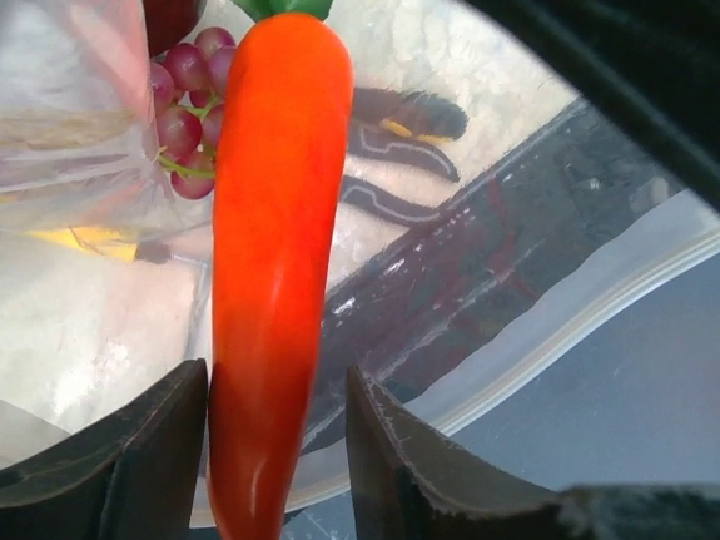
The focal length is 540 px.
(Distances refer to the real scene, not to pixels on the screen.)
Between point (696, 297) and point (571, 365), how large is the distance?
0.16 m

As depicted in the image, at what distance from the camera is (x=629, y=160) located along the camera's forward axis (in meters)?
0.46

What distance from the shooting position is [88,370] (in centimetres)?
30.2

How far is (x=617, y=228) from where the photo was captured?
475 mm

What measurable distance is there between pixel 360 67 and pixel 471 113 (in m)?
0.10

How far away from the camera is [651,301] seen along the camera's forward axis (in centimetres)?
51.9

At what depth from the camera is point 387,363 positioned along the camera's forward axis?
0.40 metres

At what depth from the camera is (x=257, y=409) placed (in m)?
0.13

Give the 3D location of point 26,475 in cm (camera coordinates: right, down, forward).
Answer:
(-4.5, 2.7, 6.7)

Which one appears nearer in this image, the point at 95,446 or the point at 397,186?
the point at 95,446

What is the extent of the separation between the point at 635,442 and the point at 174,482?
1.821 ft

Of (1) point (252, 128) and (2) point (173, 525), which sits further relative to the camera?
(1) point (252, 128)

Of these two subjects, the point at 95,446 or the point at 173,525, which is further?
the point at 173,525

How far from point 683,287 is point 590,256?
13.4cm

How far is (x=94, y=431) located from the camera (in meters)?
0.09

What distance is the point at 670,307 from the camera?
1.752ft

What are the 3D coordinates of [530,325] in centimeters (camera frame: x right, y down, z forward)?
(13.6, 4.5, 45.3)

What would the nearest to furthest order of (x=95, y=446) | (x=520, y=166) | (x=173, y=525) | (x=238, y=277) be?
(x=95, y=446) → (x=173, y=525) → (x=238, y=277) → (x=520, y=166)

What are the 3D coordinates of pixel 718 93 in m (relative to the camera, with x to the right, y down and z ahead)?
(0.024, -0.012, 0.040)

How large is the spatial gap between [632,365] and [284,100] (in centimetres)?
49.1

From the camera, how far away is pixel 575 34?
0.04 m

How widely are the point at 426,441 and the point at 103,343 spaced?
0.27 m

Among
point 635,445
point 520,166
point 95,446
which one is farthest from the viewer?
point 635,445
